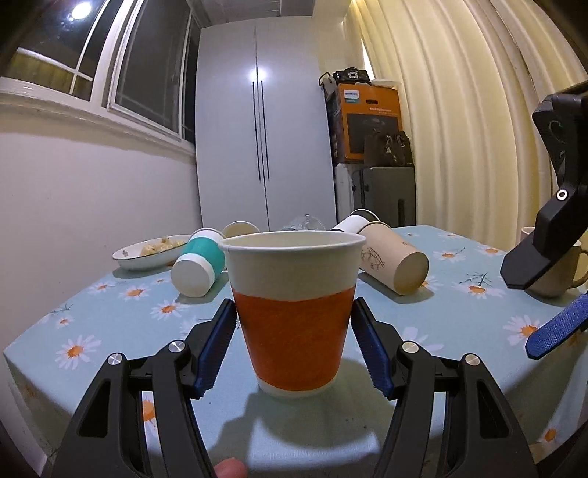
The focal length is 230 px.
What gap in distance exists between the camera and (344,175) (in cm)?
147.9

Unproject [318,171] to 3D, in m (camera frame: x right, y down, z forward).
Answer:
(0.170, -0.546, 1.598)

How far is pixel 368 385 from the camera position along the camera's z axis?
11.8 cm

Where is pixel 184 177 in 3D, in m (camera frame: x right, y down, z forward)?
(-0.759, -0.472, 1.381)

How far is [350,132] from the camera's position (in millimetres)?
1280

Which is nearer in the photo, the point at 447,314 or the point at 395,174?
the point at 447,314

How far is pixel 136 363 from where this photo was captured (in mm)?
65

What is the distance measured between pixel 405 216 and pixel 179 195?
139.1 cm

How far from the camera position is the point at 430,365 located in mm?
63

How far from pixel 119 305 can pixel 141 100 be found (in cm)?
117.5

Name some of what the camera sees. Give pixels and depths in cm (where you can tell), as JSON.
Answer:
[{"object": "daisy tablecloth", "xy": [459, 331], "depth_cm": 14.6}, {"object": "food plate", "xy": [150, 252]}, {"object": "tan cup", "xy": [395, 263], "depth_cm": 21.5}, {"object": "beige mug", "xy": [554, 272]}, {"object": "orange-and-white paper cup", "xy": [294, 313], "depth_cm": 9.4}, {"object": "teal-banded cup", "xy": [198, 265], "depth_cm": 25.1}]

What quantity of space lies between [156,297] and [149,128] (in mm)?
1078

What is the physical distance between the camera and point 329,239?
139 millimetres

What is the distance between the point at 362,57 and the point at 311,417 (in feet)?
7.330

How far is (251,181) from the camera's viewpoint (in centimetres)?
158.3

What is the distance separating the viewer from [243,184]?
1.584 meters

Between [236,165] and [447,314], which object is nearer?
[447,314]

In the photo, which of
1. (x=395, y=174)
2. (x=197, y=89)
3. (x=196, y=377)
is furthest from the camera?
(x=197, y=89)
